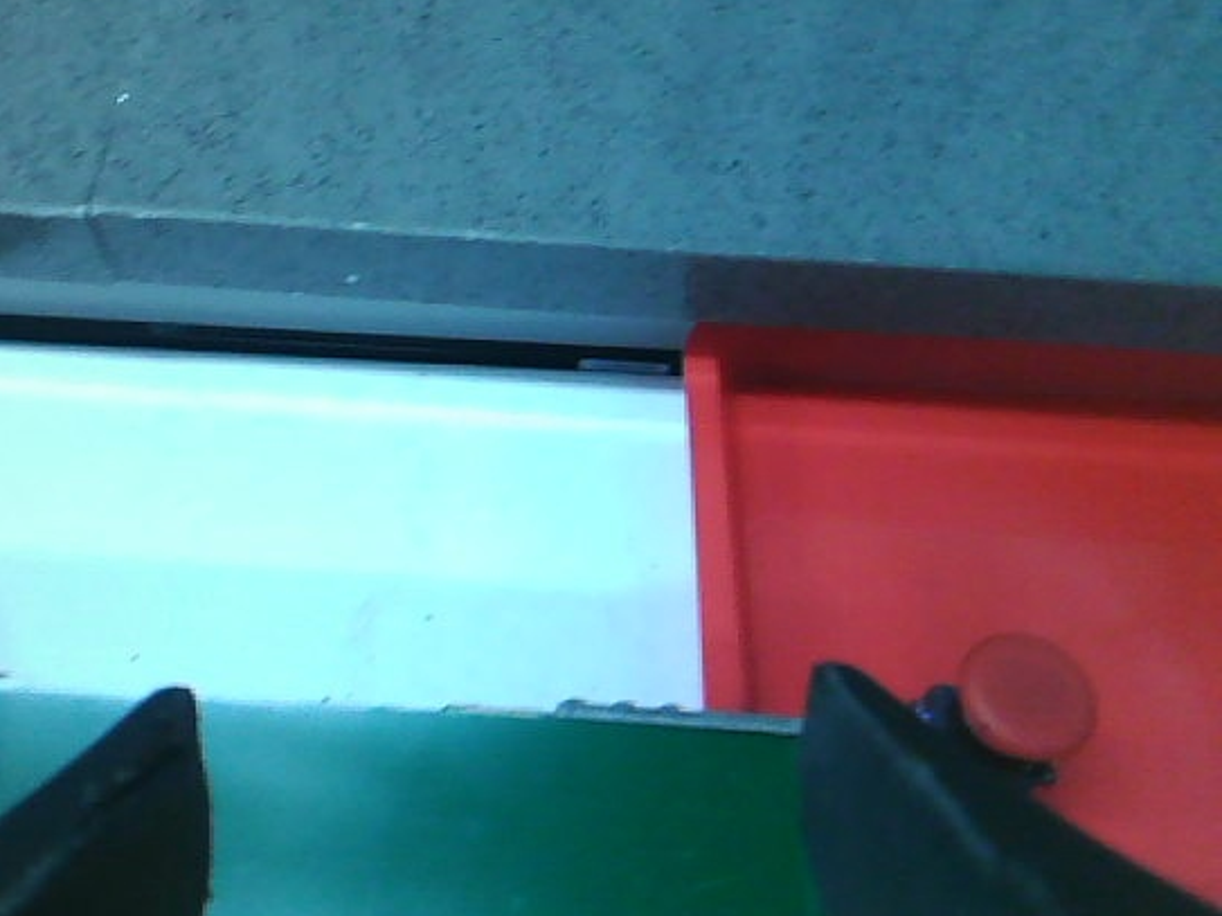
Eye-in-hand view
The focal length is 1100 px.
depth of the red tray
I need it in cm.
43.2 centimeters
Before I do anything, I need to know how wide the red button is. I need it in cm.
3.6 centimeters
